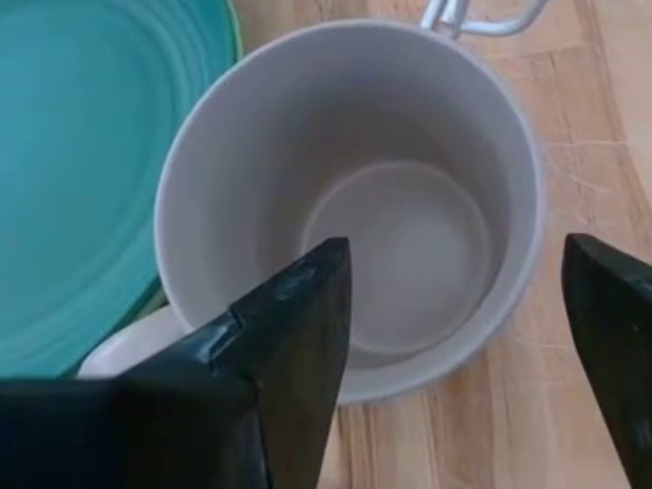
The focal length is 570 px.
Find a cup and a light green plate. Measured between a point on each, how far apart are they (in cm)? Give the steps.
Cup: pixel (355, 138), depth ≈ 21.5 cm
Light green plate: pixel (39, 51), depth ≈ 29.4 cm
Offset across the image ≈ 18.1 cm
Depth offset = 29.4 − 21.5 = 7.9 cm
Straight-line distance = √(offset across the image² + depth offset²) = √(18.1² + 7.9²) = 19.7 cm
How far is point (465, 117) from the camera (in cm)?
17.6
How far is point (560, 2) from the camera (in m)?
0.267
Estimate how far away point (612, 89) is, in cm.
24.7
